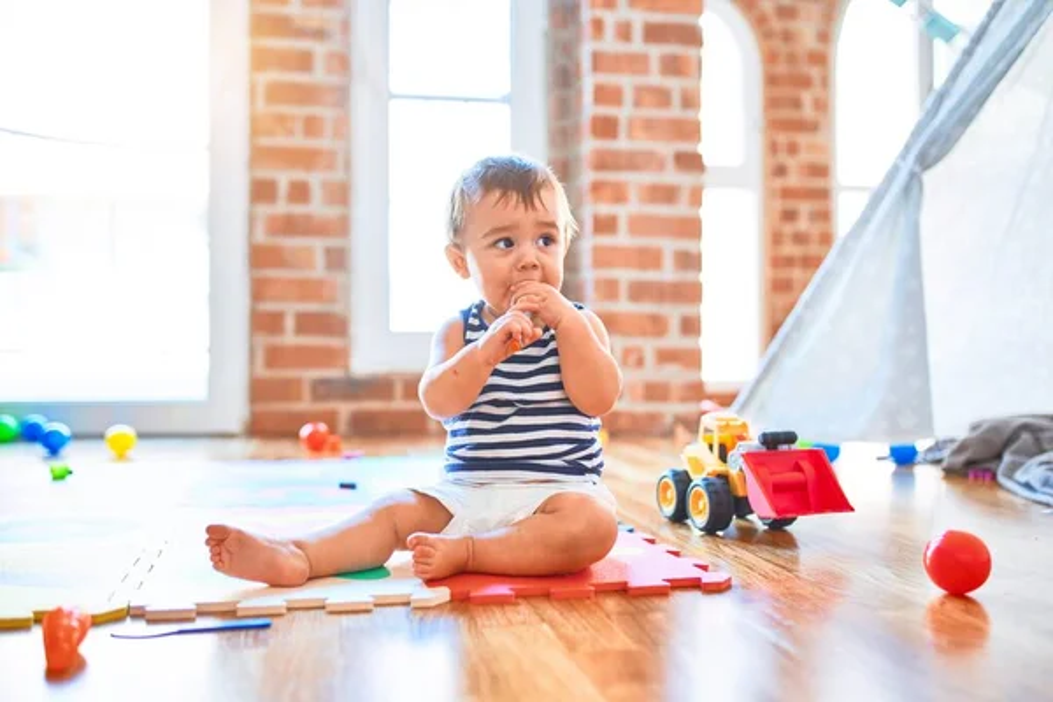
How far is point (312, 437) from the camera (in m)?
2.42
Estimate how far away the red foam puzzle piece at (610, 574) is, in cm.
108.8
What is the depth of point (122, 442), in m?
2.31
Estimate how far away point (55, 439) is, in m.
2.33
